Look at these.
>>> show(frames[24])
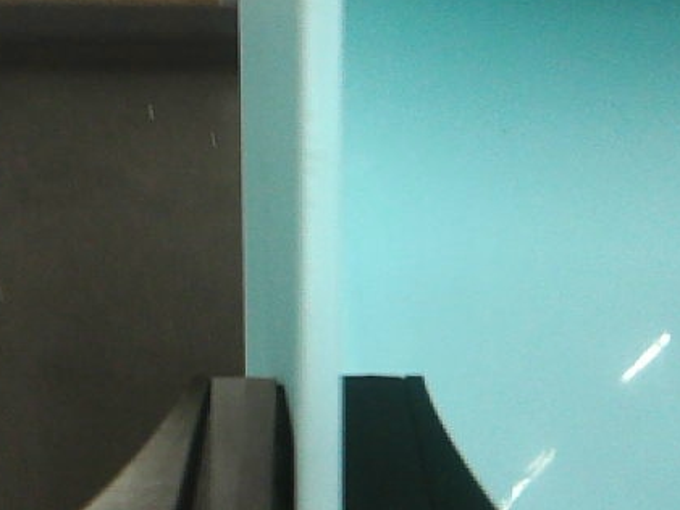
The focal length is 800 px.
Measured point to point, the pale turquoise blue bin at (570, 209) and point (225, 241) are 482 millimeters apart.
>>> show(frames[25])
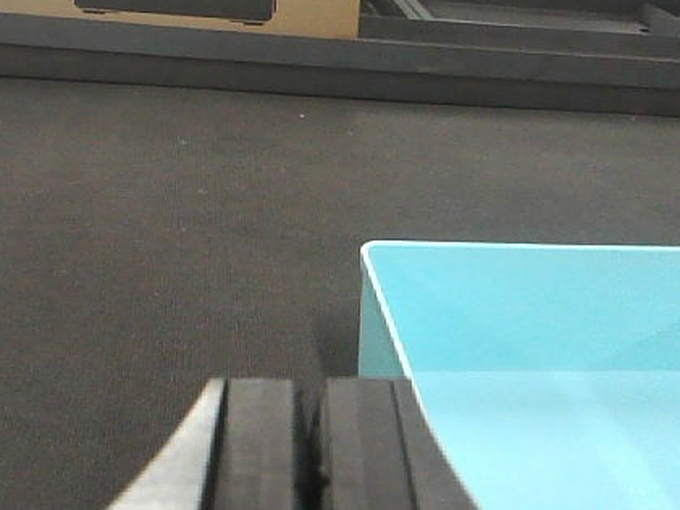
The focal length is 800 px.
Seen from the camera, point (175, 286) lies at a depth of 612 millimeters.
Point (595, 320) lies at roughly 568 millimeters from the camera.
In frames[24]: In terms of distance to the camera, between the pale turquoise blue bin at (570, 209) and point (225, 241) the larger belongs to point (225, 241).
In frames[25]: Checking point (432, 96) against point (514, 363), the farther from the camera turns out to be point (432, 96).
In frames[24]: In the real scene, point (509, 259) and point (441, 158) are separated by 34 millimeters, point to point.
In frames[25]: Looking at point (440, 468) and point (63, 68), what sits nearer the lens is point (440, 468).
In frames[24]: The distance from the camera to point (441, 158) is 228 millimeters.
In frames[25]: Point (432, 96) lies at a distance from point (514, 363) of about 529 millimeters.
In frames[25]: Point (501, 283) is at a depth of 540 millimeters.
